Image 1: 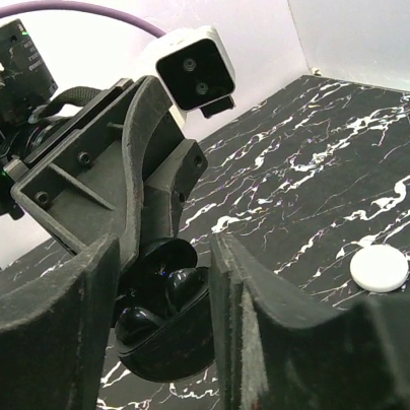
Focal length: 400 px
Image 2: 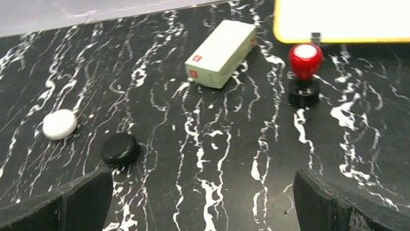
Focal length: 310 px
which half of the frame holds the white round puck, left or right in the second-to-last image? right
